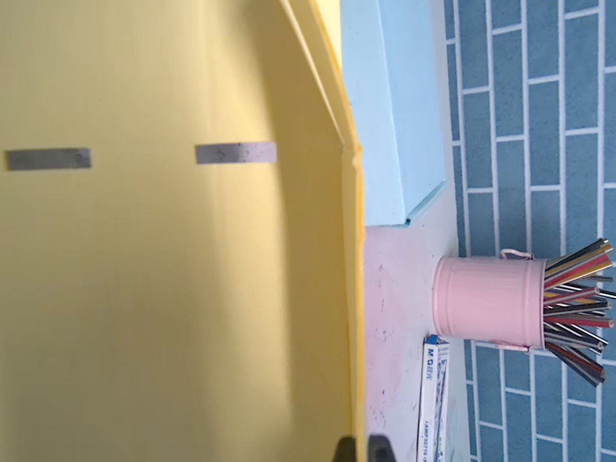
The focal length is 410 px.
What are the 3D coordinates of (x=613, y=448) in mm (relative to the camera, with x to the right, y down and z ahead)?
(420, 279, 520)

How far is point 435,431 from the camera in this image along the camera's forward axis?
16.60 inches

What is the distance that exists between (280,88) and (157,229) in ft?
0.156

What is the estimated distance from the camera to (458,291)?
1.460ft

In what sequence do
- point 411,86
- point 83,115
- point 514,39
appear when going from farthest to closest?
point 514,39, point 411,86, point 83,115

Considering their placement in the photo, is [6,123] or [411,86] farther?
[411,86]

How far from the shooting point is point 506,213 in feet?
1.755

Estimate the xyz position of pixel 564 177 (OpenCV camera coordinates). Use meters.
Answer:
(0.327, -0.063, 0.485)

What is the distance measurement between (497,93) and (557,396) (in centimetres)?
40.4

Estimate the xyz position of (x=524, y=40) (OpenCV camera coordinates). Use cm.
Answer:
(27.3, -22.3, 48.0)

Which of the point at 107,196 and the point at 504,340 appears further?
the point at 504,340

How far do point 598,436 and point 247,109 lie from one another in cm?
66.3

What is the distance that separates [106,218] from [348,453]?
0.081 metres

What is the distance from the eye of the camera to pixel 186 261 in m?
0.117

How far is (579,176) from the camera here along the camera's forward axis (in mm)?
474

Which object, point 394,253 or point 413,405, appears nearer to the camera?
point 394,253

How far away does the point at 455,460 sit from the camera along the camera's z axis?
54.0cm

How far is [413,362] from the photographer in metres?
0.412

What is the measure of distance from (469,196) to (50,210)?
1.762ft

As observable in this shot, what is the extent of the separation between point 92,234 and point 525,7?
0.547 m

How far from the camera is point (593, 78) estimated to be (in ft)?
1.460

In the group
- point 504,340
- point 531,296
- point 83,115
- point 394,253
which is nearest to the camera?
point 83,115

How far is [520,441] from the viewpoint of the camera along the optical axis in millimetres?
594
